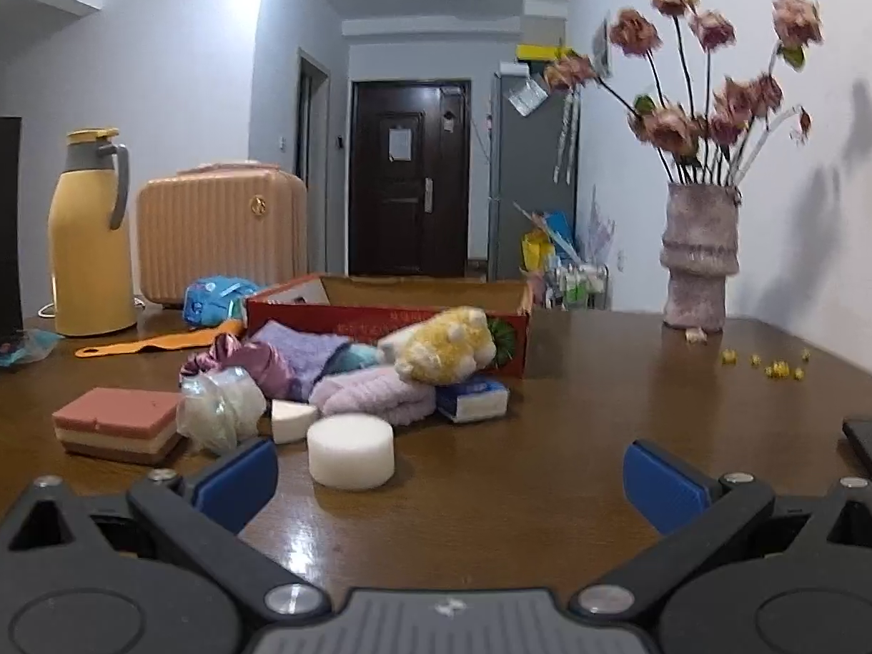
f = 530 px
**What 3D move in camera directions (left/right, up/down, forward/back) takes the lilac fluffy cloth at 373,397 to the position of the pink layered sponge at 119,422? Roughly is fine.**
Left 18 centimeters / down 1 centimeter / back 8 centimeters.

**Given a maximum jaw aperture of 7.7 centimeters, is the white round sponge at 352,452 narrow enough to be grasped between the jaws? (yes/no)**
Yes.

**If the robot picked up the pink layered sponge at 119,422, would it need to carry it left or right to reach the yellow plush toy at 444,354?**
Right.

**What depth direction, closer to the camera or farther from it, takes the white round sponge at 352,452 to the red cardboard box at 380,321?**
Farther.

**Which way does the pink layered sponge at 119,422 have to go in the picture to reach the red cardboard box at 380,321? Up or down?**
Up.

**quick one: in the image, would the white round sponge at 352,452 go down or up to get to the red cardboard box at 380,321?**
Up.

